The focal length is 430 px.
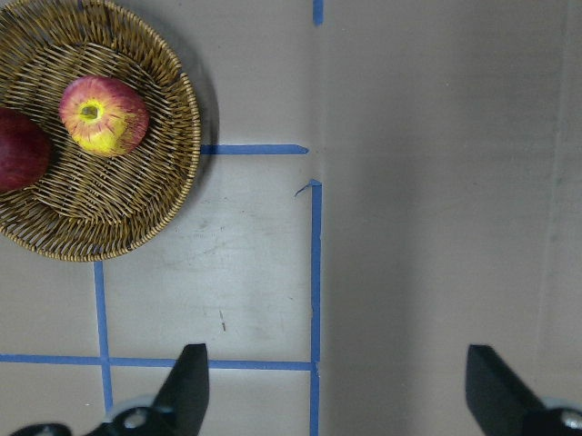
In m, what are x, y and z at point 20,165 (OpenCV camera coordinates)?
(-0.256, -0.048, 0.389)

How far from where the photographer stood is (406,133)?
422mm

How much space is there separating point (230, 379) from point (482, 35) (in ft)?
1.444

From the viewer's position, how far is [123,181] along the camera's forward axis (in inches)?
17.28

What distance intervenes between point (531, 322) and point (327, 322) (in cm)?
21.6

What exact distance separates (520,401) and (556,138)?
0.388 metres

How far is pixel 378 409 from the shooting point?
0.474m

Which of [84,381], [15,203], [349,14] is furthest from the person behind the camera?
[84,381]

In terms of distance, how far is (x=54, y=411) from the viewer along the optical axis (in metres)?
0.493

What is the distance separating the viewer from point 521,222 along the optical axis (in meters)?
0.431

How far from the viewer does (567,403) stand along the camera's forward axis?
0.465m

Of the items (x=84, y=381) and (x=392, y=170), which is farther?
(x=84, y=381)

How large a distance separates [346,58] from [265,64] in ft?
0.259

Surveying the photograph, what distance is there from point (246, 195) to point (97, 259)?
15.9cm

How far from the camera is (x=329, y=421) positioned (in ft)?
1.570

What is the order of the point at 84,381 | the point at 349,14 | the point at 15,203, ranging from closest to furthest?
the point at 349,14 < the point at 15,203 < the point at 84,381

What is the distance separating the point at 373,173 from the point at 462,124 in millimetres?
98

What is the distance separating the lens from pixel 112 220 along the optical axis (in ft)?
1.454

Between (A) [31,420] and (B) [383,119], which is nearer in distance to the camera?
(B) [383,119]

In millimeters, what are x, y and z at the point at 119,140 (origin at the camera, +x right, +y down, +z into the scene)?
(-162, -70, 384)

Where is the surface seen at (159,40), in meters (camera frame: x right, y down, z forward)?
(-0.126, -0.161, 0.384)

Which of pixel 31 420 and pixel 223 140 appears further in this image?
pixel 31 420

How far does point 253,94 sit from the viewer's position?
0.422 meters
